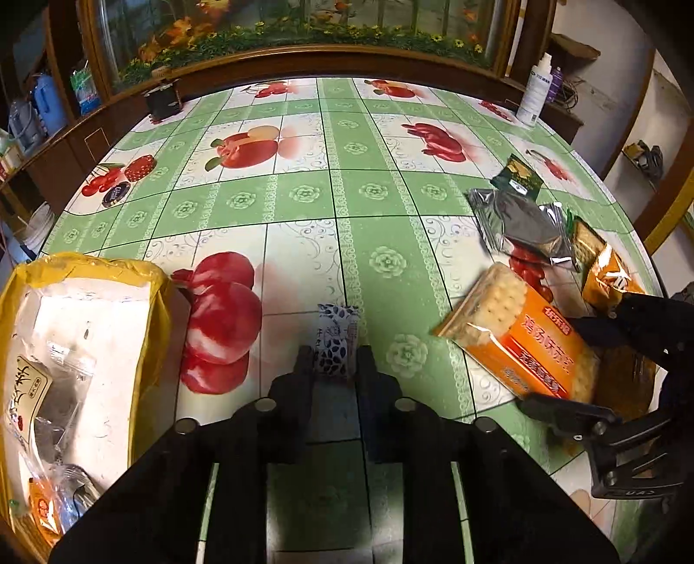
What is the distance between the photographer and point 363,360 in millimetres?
108

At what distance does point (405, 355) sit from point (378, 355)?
0.014 meters

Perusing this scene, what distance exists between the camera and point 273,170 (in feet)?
0.682

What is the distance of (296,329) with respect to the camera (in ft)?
0.446

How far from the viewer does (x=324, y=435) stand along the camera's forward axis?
0.108 m

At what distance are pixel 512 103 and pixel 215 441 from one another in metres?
1.522

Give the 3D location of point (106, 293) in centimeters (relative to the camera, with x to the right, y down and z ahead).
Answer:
(-14.8, 0.6, 12.7)

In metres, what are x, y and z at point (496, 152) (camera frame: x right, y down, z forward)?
(0.202, -0.164, 0.256)

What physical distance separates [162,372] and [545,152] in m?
0.528

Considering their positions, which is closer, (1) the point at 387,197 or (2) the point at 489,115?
(1) the point at 387,197

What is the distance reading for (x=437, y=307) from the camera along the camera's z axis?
0.144 meters

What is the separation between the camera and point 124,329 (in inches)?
4.97

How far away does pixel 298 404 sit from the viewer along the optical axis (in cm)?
8.2

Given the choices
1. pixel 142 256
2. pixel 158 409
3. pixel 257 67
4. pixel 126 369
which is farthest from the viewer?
pixel 257 67

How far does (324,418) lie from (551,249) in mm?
182

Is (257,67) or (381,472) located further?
(257,67)

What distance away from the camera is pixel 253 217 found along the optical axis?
177mm

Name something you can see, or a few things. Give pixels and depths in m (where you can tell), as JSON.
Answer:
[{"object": "white spray bottle", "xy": [535, 93]}, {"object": "small blue-and-white candy", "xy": [337, 343], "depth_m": 0.126}, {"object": "yellow bag", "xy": [87, 330]}, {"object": "table", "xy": [382, 204], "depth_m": 0.187}, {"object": "wooden cabinet", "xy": [304, 57], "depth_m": 0.735}]
